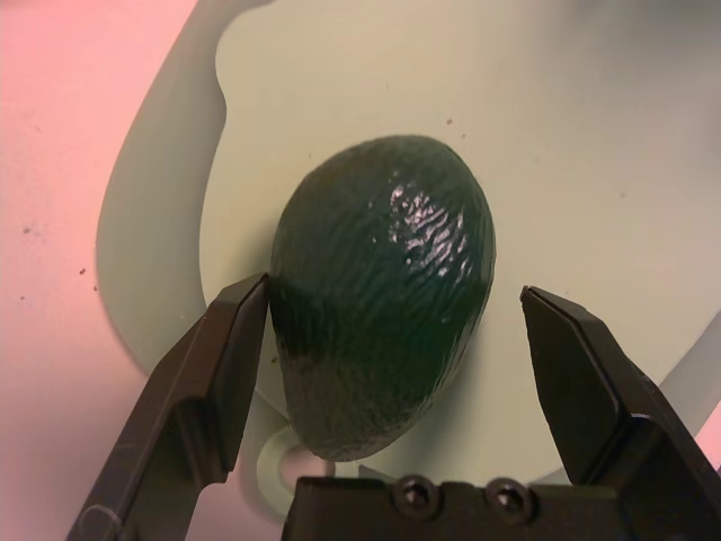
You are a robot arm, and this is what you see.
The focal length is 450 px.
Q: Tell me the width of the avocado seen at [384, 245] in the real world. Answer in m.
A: 0.060
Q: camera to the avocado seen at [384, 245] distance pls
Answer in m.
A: 0.106
